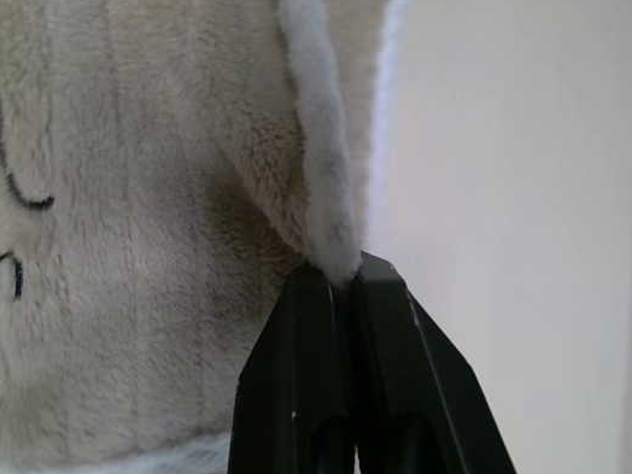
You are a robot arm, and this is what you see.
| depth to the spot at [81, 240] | 0.09 m |
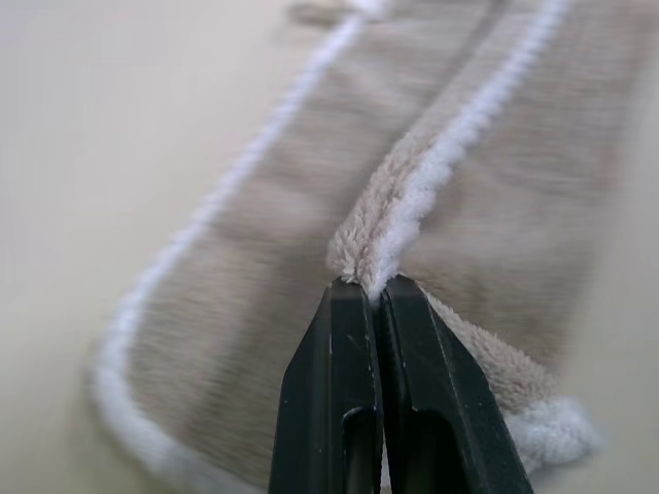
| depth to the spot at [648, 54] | 0.16 m |
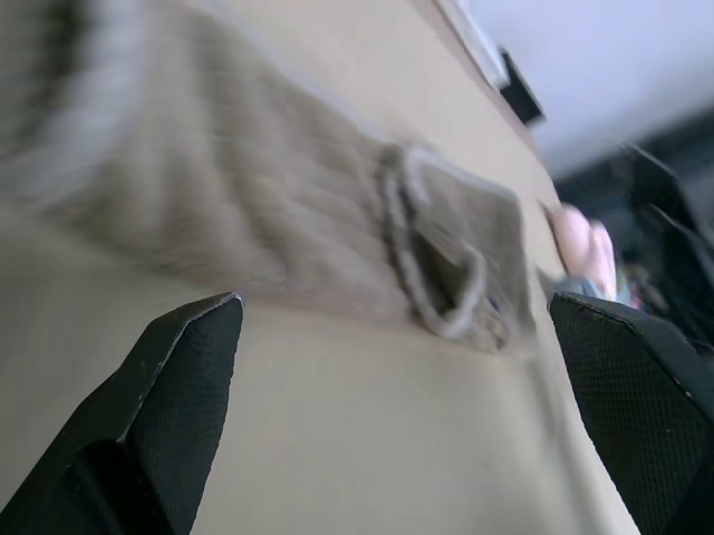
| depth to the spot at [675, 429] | 0.06 m |
